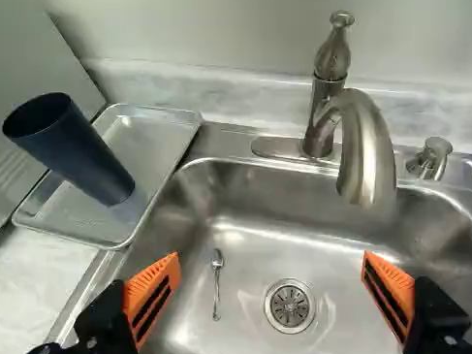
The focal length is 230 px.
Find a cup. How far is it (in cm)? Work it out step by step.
Pixel: (51, 111)
Edges: (56, 172), (91, 125)
Span in the image = √((91 - 56)² + (172 - 125)²) = 59 px
Real span ≈ 8.1 cm
Distance from the camera = focal length × real span / span in the image = 230 × 8.1 / 59 = 31.6 cm
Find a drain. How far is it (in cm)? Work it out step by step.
Pixel: (289, 303)
Edges: (265, 305), (314, 305)
Span in the image = 314 - 265 = 49 px
Real span ≈ 11.0 cm
Distance from the camera = focal length × real span / span in the image = 230 × 11.0 / 49 = 51.6 cm
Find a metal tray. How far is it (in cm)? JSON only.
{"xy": [148, 138], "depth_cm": 50.5}
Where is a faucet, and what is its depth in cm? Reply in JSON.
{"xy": [366, 178], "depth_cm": 19.3}
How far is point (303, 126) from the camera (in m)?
0.497
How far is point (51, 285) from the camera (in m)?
0.344
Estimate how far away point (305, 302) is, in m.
0.518
